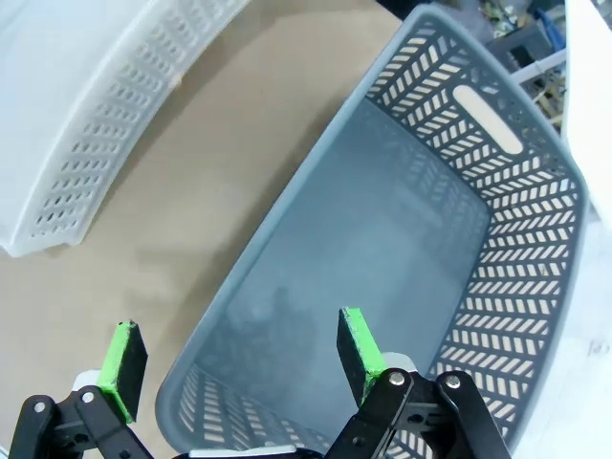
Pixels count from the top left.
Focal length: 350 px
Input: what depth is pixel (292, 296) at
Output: I'd say 0.26 meters.
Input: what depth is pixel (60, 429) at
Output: I'd say 0.07 meters.
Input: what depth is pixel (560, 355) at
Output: I'd say 1.01 meters.
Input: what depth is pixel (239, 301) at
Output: I'd say 0.25 meters.
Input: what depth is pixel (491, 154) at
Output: I'd say 0.28 meters.
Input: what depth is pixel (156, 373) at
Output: I'd say 0.22 meters.
